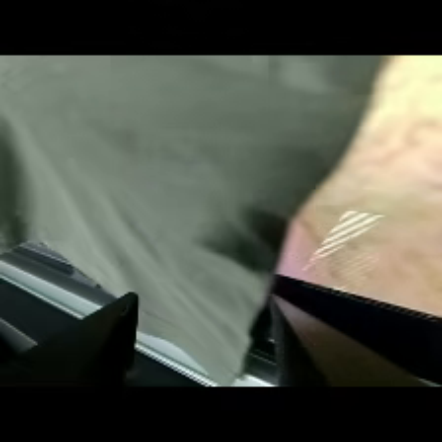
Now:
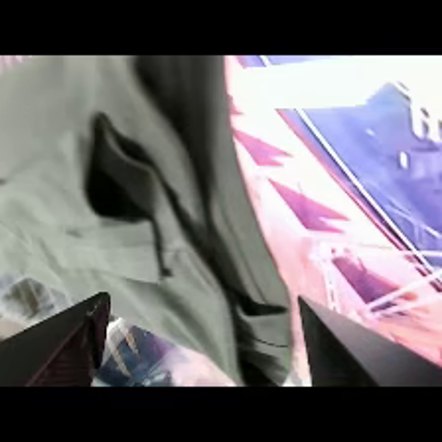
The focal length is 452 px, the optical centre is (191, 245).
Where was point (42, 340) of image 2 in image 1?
on the gripper
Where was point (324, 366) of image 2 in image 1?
on the gripper
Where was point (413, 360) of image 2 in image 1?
on the gripper
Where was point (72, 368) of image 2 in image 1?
on the gripper
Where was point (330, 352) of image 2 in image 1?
on the gripper
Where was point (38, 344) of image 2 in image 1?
on the gripper
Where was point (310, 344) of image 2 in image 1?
on the gripper
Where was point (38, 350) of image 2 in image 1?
on the gripper
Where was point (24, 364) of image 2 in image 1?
on the gripper
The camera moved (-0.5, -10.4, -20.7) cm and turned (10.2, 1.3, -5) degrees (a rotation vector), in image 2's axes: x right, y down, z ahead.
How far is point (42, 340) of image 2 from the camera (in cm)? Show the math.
Same point in image 1: it moves with the camera, so can't triangulate
Estimated depth ≈ 14.9 cm
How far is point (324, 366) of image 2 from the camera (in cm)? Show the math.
Same point in image 1: it moves with the camera, so can't triangulate
Estimated depth ≈ 16.6 cm
